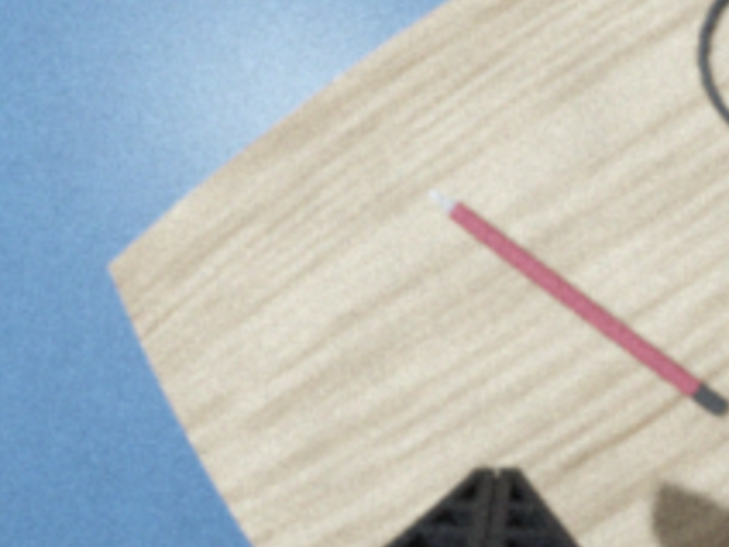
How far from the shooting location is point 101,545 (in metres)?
0.30

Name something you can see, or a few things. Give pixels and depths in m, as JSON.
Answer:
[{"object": "pen", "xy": [582, 304], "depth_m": 0.210}]

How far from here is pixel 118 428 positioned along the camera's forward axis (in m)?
0.30

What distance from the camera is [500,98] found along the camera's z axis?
23.1 centimetres

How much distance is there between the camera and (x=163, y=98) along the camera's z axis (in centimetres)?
29.2

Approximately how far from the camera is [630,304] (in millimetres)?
211

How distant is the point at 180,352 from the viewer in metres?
0.28

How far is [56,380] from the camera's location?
1.030 ft

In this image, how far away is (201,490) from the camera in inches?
10.92
